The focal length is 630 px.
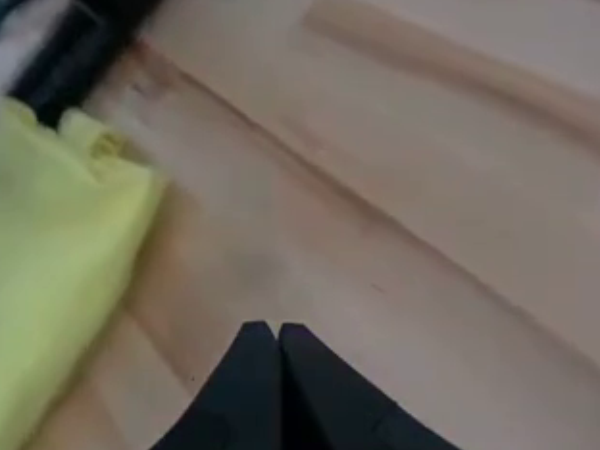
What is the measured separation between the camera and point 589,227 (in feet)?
0.90

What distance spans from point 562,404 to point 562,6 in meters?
0.18

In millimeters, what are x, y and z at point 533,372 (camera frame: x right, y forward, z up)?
(91, 262, -59)

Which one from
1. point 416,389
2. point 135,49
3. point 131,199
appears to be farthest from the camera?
point 135,49

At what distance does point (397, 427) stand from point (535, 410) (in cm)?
20.8

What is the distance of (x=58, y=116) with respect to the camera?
18.31 inches

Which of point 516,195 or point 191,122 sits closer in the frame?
point 516,195

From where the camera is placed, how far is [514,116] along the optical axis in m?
0.31

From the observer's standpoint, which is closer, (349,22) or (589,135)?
(589,135)

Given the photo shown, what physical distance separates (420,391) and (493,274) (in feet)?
0.20

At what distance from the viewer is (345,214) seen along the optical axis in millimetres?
328

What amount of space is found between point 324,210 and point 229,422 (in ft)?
0.88

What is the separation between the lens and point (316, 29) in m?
0.38

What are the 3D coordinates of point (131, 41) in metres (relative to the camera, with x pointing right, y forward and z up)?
(-0.129, 0.470, 0.141)

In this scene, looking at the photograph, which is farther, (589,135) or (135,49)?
(135,49)

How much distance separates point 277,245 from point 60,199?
0.14 metres

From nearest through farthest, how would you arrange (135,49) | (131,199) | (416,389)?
(416,389) → (131,199) → (135,49)

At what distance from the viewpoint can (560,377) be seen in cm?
25.7

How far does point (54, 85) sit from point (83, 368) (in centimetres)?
22.2

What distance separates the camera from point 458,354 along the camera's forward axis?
0.908 feet

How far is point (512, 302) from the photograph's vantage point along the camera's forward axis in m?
0.28

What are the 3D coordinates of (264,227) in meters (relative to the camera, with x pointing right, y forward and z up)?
(-0.021, 0.349, -0.002)

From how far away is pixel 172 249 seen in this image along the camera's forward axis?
0.38 meters
